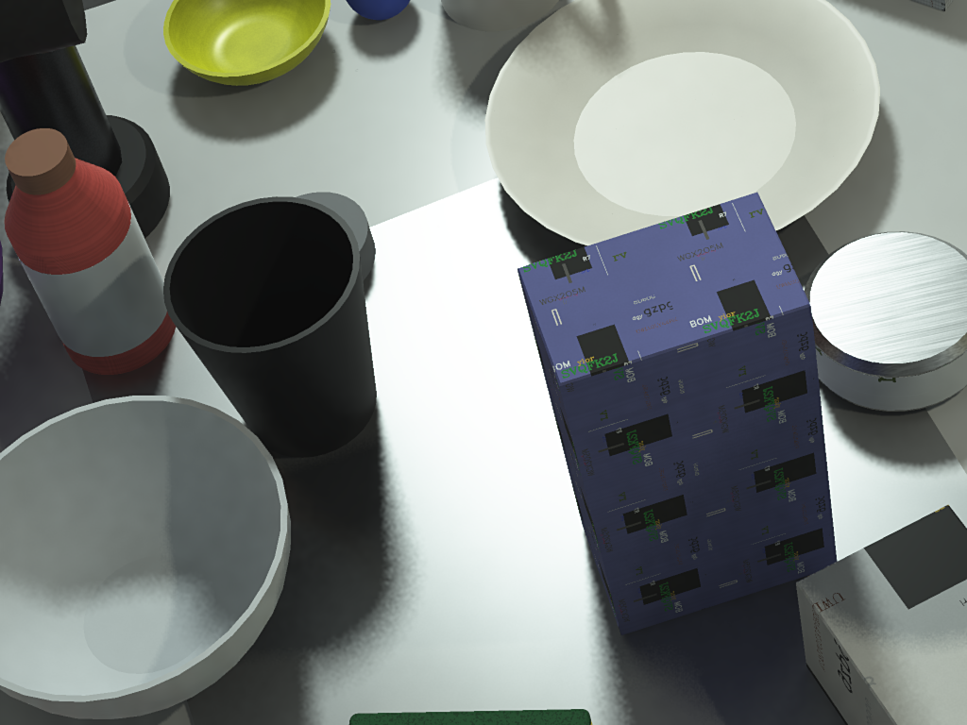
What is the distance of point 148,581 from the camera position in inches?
42.13

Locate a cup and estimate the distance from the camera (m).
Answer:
[275,297], 1.111 m

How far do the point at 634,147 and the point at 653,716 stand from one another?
32.6cm

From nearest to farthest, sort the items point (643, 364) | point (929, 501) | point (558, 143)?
point (643, 364) < point (929, 501) < point (558, 143)

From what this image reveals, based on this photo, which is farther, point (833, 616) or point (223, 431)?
point (223, 431)

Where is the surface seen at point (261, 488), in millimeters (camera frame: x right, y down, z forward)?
(-101, 57, 1048)

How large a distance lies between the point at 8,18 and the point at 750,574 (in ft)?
1.411

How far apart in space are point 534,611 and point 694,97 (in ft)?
1.022

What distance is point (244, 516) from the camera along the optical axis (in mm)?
1062

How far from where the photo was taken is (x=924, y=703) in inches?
35.06

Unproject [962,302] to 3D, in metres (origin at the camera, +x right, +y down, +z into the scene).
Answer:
(0.217, -0.027, 1.047)

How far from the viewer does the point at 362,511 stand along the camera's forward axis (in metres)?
1.079

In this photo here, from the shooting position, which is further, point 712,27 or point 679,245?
point 712,27

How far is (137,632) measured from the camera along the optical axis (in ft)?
3.459

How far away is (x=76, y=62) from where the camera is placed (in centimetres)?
114.1

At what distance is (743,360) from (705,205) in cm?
27.5

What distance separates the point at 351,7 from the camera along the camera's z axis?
4.161 ft

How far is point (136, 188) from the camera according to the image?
1.188m

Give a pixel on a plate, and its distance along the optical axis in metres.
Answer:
[680, 111], 1.192 metres
